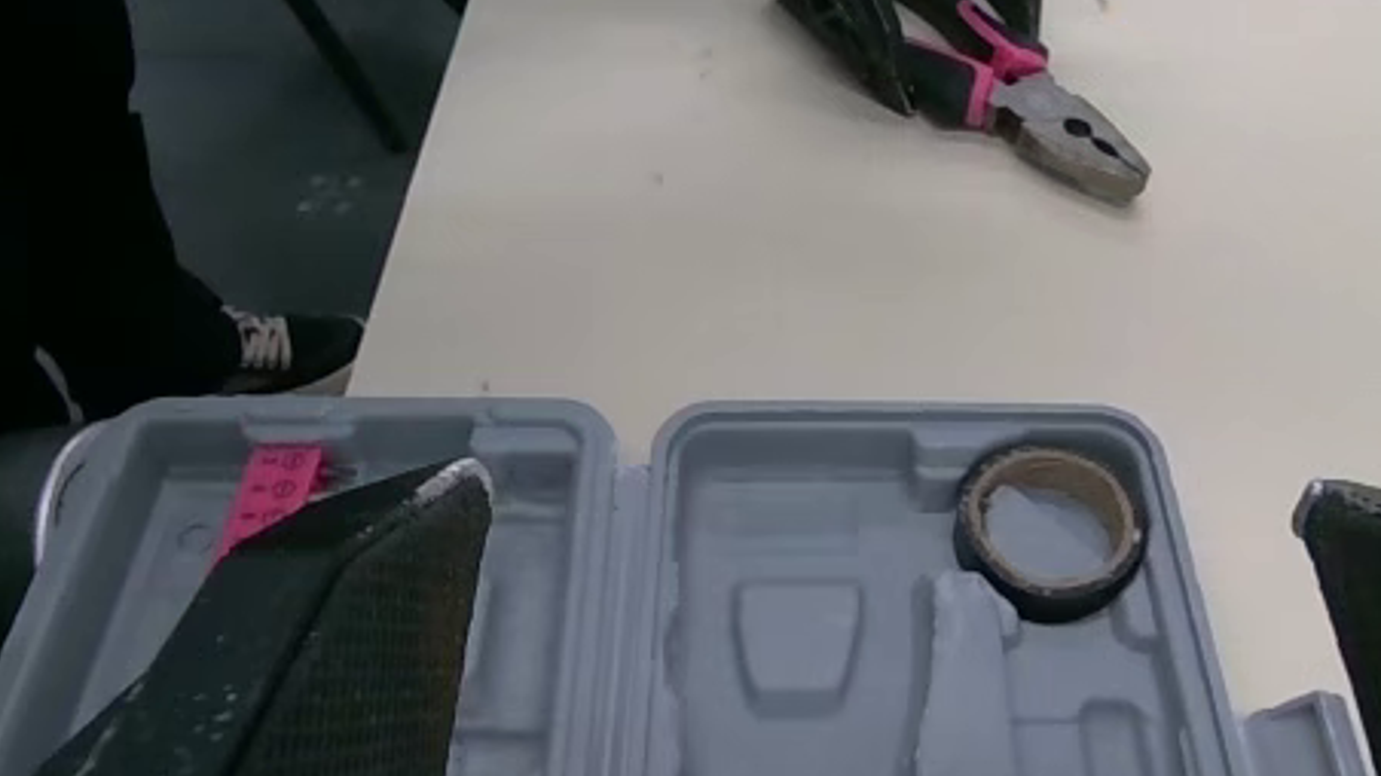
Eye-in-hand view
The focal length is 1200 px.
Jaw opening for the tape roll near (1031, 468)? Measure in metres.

Approximately 0.042 m

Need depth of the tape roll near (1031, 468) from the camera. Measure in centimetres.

Approximately 27.8 cm

